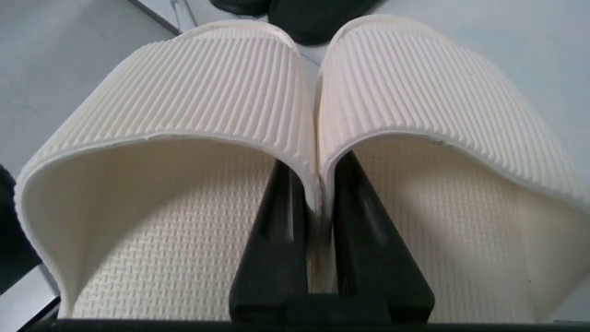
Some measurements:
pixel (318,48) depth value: 31.7 cm
